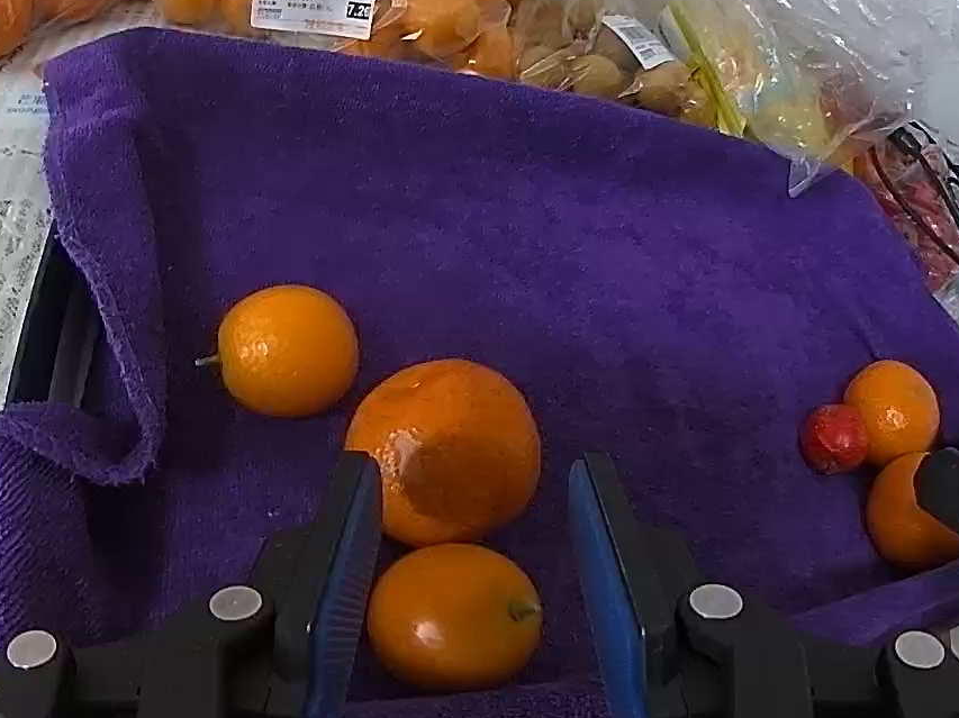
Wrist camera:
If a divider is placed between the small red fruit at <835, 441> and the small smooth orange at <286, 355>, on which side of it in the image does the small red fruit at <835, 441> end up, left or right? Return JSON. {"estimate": "right"}
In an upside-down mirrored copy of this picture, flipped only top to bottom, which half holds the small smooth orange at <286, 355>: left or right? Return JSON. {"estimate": "left"}
